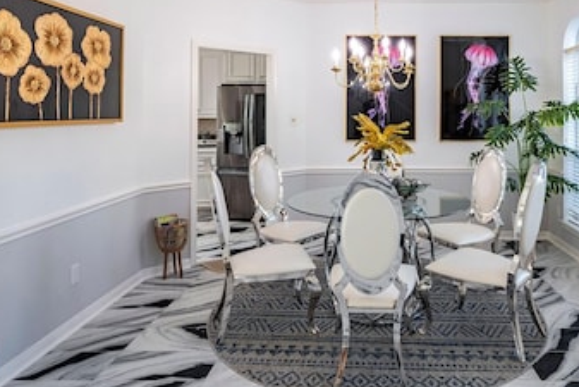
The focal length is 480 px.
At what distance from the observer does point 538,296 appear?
138 inches

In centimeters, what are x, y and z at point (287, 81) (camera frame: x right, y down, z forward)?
(1, -123, 521)

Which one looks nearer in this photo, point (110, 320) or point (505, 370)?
point (505, 370)

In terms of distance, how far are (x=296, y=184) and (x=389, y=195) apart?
9.88 feet

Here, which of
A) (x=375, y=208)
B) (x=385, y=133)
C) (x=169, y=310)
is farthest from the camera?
(x=169, y=310)

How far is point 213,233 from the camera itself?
597cm

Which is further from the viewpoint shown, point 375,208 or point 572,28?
point 572,28

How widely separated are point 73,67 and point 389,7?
327cm

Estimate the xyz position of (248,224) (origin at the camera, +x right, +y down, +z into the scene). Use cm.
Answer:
(-47, 36, 650)

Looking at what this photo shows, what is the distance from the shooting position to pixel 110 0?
3.67 meters

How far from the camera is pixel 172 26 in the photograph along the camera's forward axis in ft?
14.3

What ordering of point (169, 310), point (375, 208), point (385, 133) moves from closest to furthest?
point (375, 208) → point (385, 133) → point (169, 310)

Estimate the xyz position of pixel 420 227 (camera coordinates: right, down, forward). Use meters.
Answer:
(1.25, 0.31, 4.45)

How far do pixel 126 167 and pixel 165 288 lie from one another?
3.29 ft

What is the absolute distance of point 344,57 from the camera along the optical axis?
5140mm

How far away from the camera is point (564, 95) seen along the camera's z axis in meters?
4.54

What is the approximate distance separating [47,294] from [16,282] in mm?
290

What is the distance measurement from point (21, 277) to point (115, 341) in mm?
675

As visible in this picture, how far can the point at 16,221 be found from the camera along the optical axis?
2.92 metres

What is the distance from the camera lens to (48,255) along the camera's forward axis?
3.21 meters

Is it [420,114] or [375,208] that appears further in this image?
[420,114]

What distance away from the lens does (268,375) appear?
9.08ft

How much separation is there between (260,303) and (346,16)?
3.17m
